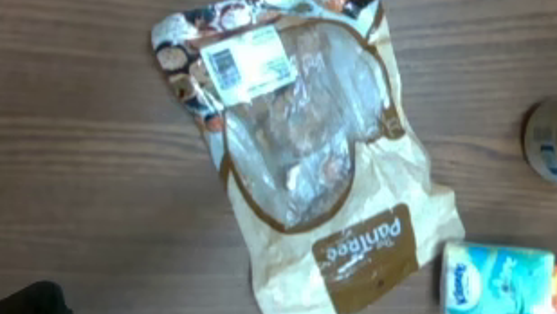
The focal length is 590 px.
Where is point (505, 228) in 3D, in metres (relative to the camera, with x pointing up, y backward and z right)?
(-0.055, -0.431, 0.174)

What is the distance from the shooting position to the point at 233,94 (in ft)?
1.229

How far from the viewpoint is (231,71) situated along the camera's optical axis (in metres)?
0.372

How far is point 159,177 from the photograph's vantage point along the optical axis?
1.308 ft

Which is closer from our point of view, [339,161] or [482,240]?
[339,161]

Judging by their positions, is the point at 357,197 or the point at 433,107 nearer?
the point at 357,197

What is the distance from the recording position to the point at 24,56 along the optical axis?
0.385 m

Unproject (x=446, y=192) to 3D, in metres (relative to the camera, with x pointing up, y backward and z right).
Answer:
(-0.025, -0.408, 0.120)

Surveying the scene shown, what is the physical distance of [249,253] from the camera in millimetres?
406

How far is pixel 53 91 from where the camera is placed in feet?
1.273

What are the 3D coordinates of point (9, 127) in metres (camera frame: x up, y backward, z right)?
(0.019, -0.386, -0.162)

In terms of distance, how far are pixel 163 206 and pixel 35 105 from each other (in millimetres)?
100

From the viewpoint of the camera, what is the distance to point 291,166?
0.386m

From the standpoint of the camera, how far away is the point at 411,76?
41.7cm

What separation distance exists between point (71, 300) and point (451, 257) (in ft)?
0.814

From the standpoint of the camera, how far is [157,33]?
1.234 feet

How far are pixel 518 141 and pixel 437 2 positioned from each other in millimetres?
124

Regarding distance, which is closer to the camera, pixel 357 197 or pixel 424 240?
pixel 357 197

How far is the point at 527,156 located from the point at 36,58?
346 mm

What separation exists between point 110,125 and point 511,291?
28.7 centimetres
